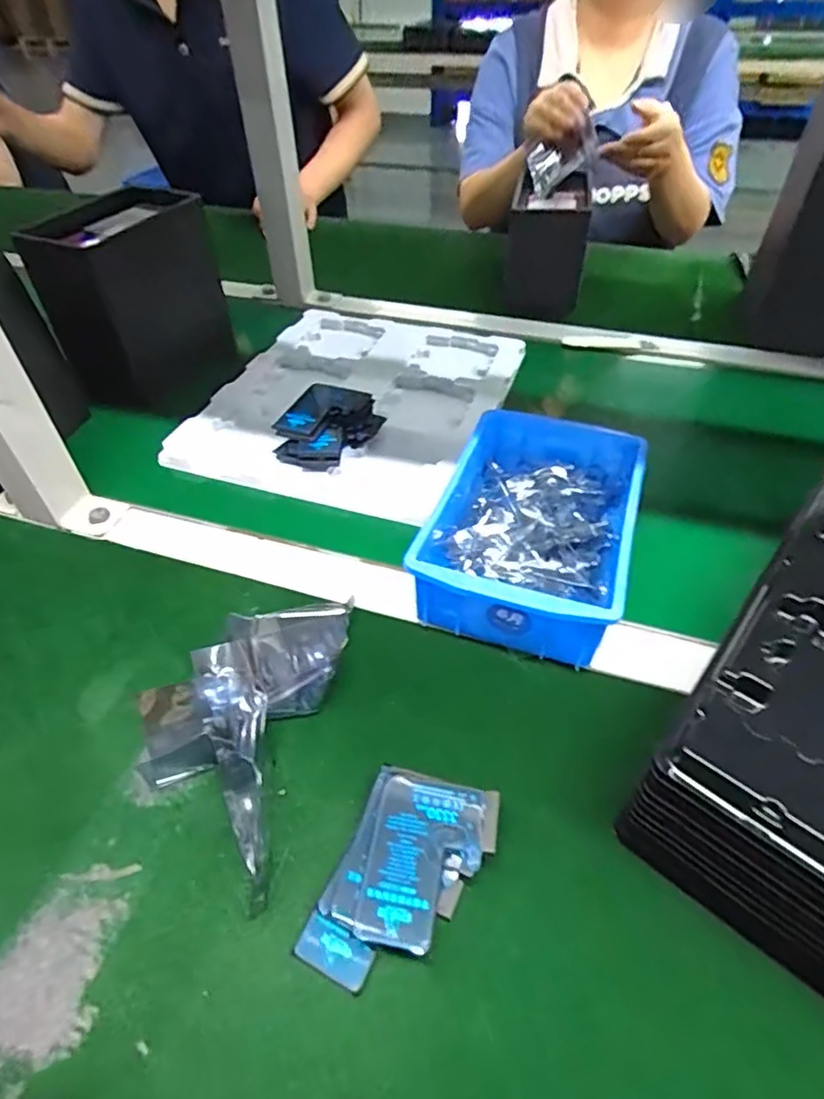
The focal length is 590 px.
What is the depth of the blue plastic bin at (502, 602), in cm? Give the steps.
Edge pixels: (562, 420), (499, 645)
Physical size ~ 17.1 cm
Apparent size = sqrt((562 - 499)**2 + (645 - 420)**2) = 234 px
Distance = focal length * physical size / apparent size = 590 * 17.1 / 234 = 43.1 cm
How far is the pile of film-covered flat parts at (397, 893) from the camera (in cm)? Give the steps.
Edge pixels: (449, 782), (347, 991)
Physical size ~ 11.3 cm
Apparent size = sqrt((449 - 347)**2 + (991 - 782)**2) = 233 px
Distance = focal length * physical size / apparent size = 590 * 11.3 / 233 = 28.6 cm
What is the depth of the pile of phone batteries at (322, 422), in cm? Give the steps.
Edge pixels: (272, 426), (382, 426)
Physical size ~ 9.9 cm
Apparent size = 382 - 272 = 110 px
Distance = focal length * physical size / apparent size = 590 * 9.9 / 110 = 53.1 cm
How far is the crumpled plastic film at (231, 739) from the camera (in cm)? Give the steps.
Edge pixels: (350, 604), (252, 914)
Physical size ~ 19.2 cm
Apparent size = sqrt((350 - 252)**2 + (914 - 604)**2) = 325 px
Distance = focal length * physical size / apparent size = 590 * 19.2 / 325 = 34.9 cm
